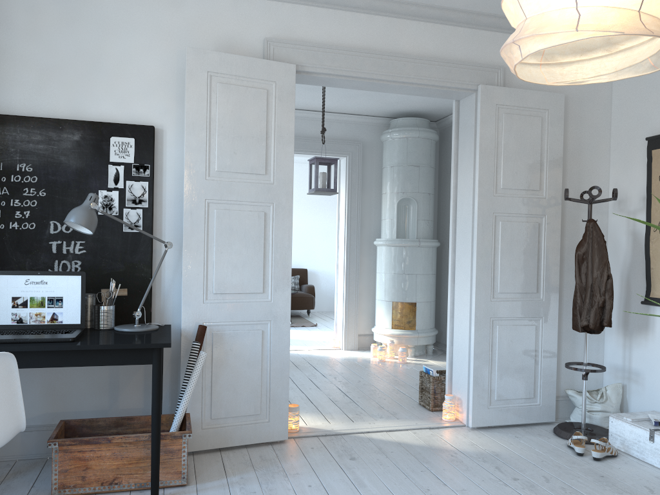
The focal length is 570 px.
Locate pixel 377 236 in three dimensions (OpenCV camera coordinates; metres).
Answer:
(0.58, -0.27, 6.99)

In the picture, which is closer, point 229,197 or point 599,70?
point 599,70

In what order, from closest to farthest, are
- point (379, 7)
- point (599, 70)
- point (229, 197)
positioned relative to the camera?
point (599, 70)
point (229, 197)
point (379, 7)

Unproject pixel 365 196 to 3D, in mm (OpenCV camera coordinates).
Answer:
(434, -750, 6938)

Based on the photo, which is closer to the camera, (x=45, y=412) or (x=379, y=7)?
(x=45, y=412)

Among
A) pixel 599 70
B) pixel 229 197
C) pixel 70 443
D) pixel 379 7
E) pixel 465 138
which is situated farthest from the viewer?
pixel 465 138

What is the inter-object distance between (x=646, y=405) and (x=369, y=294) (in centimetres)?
356

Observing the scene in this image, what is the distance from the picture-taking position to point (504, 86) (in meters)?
4.00

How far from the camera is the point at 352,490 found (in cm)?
289

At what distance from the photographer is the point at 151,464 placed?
8.91 feet

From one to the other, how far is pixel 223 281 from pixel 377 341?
3.83 metres

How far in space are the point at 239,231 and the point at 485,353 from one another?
6.11 ft

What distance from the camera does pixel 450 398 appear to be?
405cm

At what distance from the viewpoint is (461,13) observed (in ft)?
12.5

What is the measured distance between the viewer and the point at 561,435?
149 inches

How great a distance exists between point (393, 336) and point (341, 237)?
4.51 ft

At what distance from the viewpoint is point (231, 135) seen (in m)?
3.37

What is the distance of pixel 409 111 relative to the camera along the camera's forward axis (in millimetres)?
6585

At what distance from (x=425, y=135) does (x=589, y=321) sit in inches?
132

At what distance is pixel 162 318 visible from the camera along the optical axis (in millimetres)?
3413

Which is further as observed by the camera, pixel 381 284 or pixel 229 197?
pixel 381 284

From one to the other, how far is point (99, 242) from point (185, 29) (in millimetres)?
1362

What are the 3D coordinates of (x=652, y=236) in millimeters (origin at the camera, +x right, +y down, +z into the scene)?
(2155, -145, 3818)
